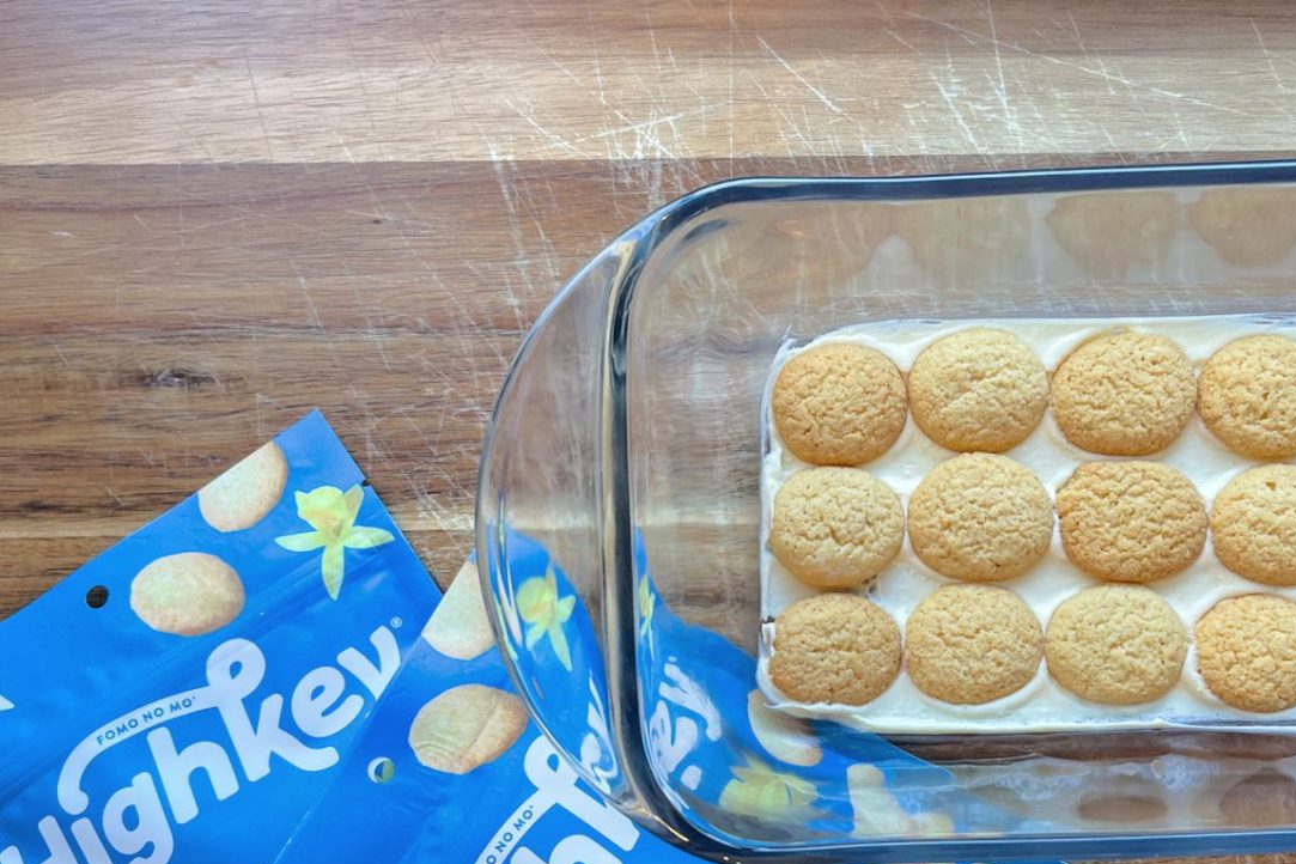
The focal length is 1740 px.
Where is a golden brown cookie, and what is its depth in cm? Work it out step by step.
Pixel: (1130, 521)
Edges: (1057, 510), (1205, 530)
Apparent size = √((1205 − 1057)² + (530 − 510)²) = 149 px
True size ≈ 3.2 cm
Depth = focal length × true size ÷ apparent size = 1740 × 3.2 ÷ 149 = 37.4 cm
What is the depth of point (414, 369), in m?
0.389
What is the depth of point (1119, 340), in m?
0.376
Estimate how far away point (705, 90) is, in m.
0.390
